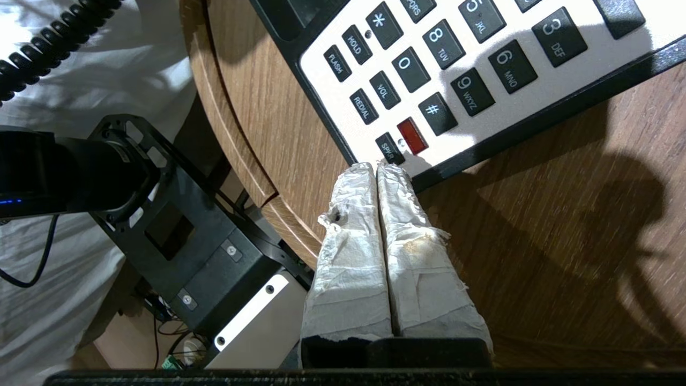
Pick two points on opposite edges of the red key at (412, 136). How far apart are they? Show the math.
Real span ~ 1.5 cm
Edges: (403, 121), (421, 151)
Span in the image = sqrt((421 - 403)**2 + (151 - 121)**2) = 35 px
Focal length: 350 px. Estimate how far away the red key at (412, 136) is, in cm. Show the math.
Distance from the camera = focal length * real span / span in the image = 350 * 1.5 / 35 = 15.0 cm
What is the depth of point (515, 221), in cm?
17.1
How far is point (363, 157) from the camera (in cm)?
16.3
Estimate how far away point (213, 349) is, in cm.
42.1
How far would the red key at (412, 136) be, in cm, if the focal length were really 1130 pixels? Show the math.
Distance from the camera = focal length * real span / span in the image = 1130 * 1.5 / 35 = 48.4 cm
